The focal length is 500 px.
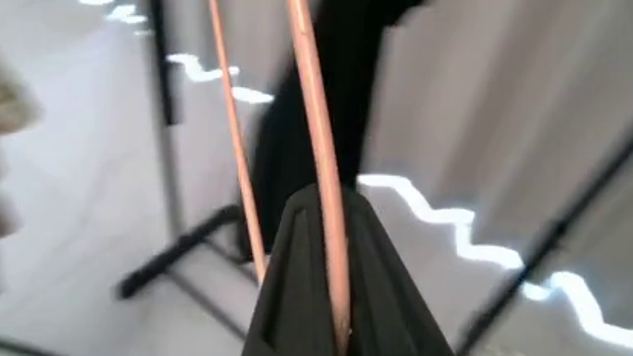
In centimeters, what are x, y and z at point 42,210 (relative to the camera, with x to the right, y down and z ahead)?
(-78.8, 9.1, 136.8)

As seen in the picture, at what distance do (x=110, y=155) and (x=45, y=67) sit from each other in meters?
0.52

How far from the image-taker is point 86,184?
1.45 meters

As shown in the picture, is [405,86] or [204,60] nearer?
[405,86]

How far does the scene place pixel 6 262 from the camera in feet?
4.05

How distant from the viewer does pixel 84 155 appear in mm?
1524

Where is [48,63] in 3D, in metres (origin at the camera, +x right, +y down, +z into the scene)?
(-0.981, -0.419, 1.775)

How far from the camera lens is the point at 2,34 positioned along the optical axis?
1847 mm

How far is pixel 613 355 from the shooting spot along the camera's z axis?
1.34 meters

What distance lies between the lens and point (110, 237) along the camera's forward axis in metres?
1.34

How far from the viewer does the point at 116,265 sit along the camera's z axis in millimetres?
1286

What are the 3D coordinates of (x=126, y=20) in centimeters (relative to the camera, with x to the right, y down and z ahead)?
(-77.2, -63.7, 200.4)

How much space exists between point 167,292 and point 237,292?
183 millimetres

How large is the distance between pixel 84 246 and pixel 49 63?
0.84m

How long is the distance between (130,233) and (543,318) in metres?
1.17

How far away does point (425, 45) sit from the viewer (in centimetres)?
129.0

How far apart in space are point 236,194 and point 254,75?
1.726 ft

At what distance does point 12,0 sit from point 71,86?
24.32 inches

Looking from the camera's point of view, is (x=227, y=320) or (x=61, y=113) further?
(x=61, y=113)

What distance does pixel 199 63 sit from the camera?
1.87 metres
